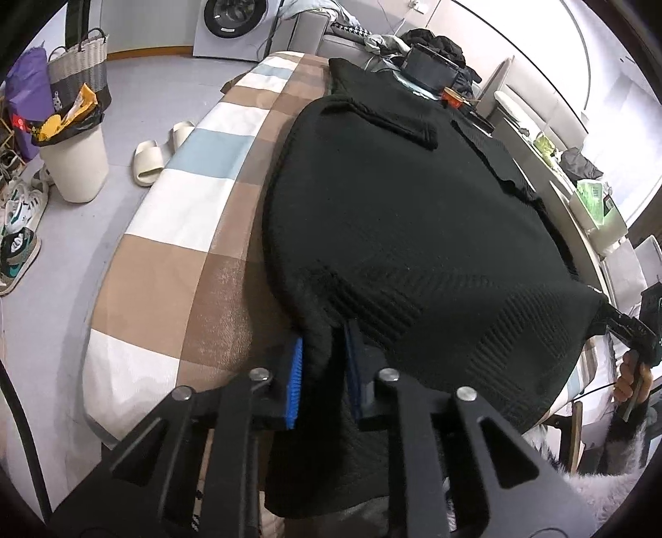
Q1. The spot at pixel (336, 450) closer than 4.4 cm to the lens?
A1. no

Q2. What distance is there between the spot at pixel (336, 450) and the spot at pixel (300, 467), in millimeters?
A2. 21 mm

